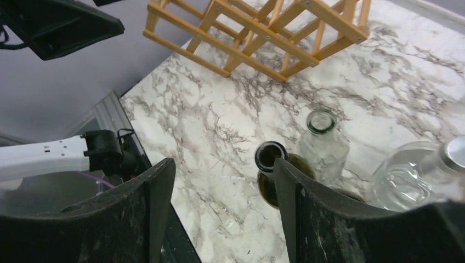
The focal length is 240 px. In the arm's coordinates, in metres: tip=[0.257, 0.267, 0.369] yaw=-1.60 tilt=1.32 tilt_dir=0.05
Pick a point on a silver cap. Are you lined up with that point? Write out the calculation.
Silver cap: pixel (452, 148)
Spot straight below the gripper: (271, 202)
Error right in the picture ≈ 0.177 m
Error up in the picture ≈ 0.031 m
Picture right, in the arm's axes = (cos(yaw), sin(yaw)) = (cos(-1.60), sin(-1.60)) = (-0.029, -1.000)
Picture up, in the arm's axes = (-sin(yaw), cos(yaw)) = (1.000, -0.029)
Move = error right * picture right + error up * picture up = 0.177 * (-0.029, -1.000) + 0.031 * (1.000, -0.029) = (0.026, -0.178) m
New position = tip + move = (0.257, 0.267) + (0.026, -0.178) = (0.283, 0.089) m
Distance to move = sqrt(0.026^2 + (-0.178)^2) = 0.180 m
Lined up (within 0.02 m)? 0.180 >= 0.02, so no
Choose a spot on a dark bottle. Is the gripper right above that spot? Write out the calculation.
Dark bottle: pixel (270, 150)
Spot straight below the gripper: (271, 202)
Error right in the picture ≈ 0.018 m
Error up in the picture ≈ 0.030 m
Picture right, in the arm's axes = (cos(yaw), sin(yaw)) = (cos(-1.60), sin(-1.60)) = (-0.029, -1.000)
Picture up, in the arm's axes = (-sin(yaw), cos(yaw)) = (1.000, -0.029)
Move = error right * picture right + error up * picture up = 0.018 * (-0.029, -1.000) + 0.030 * (1.000, -0.029) = (0.029, -0.019) m
New position = tip + move = (0.257, 0.267) + (0.029, -0.019) = (0.286, 0.248) m
Distance to move = sqrt(0.029^2 + (-0.019)^2) = 0.035 m
Lined up (within 0.02 m)? 0.035 >= 0.02, so no
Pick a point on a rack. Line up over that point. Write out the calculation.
Rack: pixel (264, 29)
Spot straight below the gripper: (271, 202)
Error right in the picture ≈ 0.007 m (measured in the arm's xy plane; from this camera angle, the point appears left of the landing spot)
Error up in the picture ≈ 0.301 m
Picture right, in the arm's axes = (cos(yaw), sin(yaw)) = (cos(-1.60), sin(-1.60)) = (-0.029, -1.000)
Picture up, in the arm's axes = (-sin(yaw), cos(yaw)) = (1.000, -0.029)
Move = error right * picture right + error up * picture up = 0.007 * (-0.029, -1.000) + 0.301 * (1.000, -0.029) = (0.301, -0.016) m
New position = tip + move = (0.257, 0.267) + (0.301, -0.016) = (0.558, 0.251) m
Distance to move = sqrt(0.301^2 + (-0.016)^2) = 0.301 m
Lined up before moving (within 0.02 m)? 0.301 >= 0.02, so no
